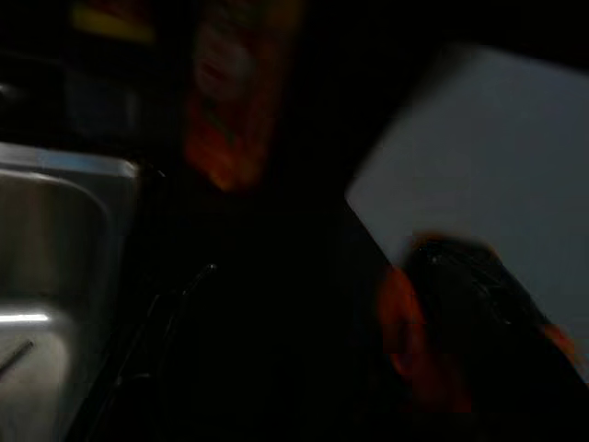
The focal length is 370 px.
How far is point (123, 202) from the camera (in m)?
0.377
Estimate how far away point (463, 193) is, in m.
0.310
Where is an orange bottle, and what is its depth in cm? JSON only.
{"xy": [244, 36], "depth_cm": 32.0}
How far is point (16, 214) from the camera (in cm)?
37.8
